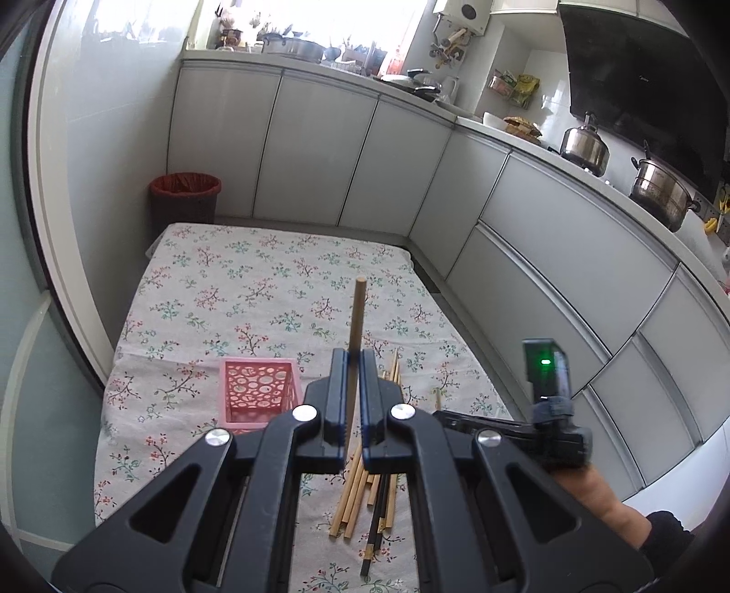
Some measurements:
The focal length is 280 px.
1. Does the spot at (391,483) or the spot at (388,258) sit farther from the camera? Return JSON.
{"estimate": "spot at (388,258)"}
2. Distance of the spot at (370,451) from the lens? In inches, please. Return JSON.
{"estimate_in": 2.6}
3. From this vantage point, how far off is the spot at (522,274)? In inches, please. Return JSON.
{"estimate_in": 32.4}
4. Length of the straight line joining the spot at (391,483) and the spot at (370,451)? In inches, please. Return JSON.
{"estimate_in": 11.2}
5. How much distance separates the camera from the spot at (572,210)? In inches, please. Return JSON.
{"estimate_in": 25.0}
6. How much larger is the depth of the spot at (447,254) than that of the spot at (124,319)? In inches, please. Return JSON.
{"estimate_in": 23.0}
